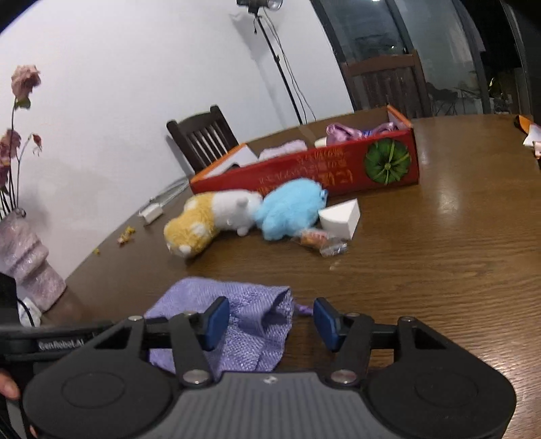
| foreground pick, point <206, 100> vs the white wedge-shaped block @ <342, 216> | the white wedge-shaped block @ <342, 216> |
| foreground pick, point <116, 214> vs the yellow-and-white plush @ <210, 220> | the yellow-and-white plush @ <210, 220> |
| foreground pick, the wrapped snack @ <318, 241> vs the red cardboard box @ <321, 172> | the wrapped snack |
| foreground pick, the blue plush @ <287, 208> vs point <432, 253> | point <432, 253> |
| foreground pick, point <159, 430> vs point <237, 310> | point <159, 430> |
